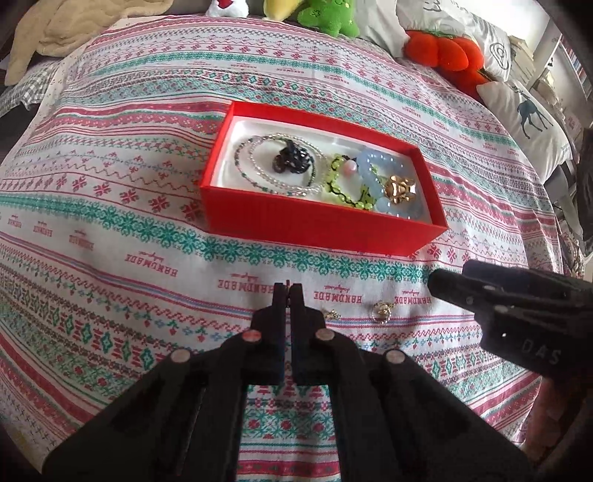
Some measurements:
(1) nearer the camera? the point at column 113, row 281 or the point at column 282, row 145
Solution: point at column 113, row 281
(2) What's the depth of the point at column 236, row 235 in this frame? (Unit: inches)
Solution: 6.4
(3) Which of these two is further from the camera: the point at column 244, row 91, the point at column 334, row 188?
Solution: point at column 244, row 91
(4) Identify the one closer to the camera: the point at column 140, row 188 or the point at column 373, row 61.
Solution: point at column 140, row 188
